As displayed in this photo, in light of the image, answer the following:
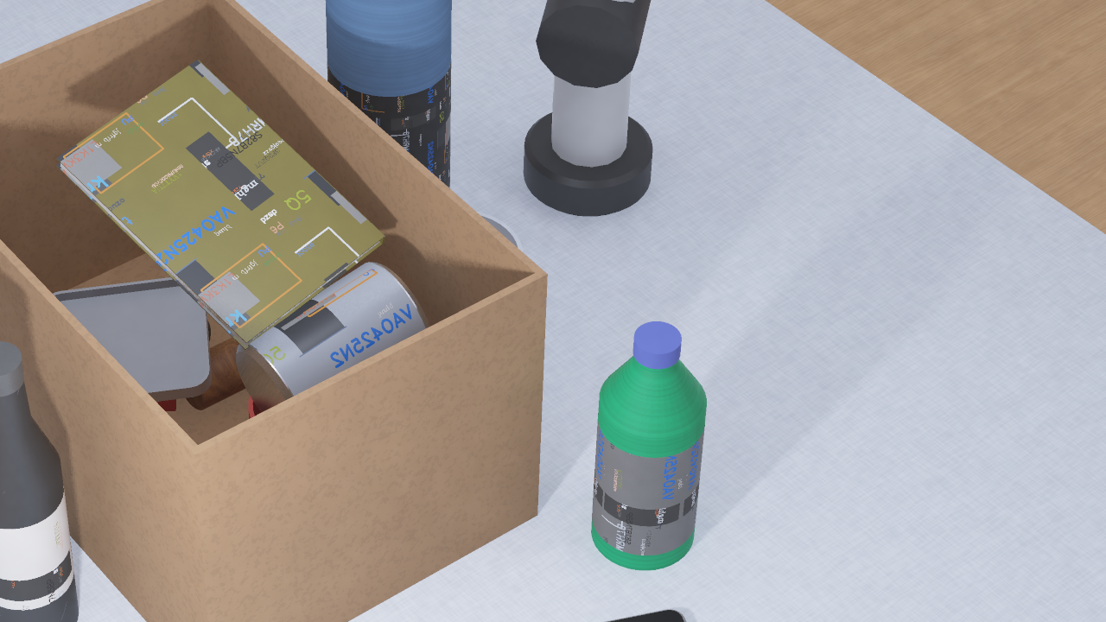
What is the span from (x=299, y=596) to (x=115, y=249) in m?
0.39

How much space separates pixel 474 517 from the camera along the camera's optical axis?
1.90 meters

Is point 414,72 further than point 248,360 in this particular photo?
Yes

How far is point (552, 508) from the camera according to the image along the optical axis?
1947mm

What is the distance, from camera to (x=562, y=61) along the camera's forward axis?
207.5cm

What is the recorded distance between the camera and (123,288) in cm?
200.8

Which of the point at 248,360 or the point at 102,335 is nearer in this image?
the point at 248,360

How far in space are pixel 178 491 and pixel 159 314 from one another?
1.006ft

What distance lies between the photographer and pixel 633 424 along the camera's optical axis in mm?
1823

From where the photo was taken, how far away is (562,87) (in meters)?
2.12

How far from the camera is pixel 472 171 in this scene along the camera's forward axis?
7.215 ft

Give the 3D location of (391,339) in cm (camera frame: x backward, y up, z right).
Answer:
(-185.3, -1.9, -10.3)

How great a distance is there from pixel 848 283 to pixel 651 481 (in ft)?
1.10

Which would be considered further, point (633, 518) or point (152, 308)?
point (152, 308)

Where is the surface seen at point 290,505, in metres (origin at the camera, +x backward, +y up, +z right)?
(-1.757, -0.119, -0.160)

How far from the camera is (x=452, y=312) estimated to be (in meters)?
1.91

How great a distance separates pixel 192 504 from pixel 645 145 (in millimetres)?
596
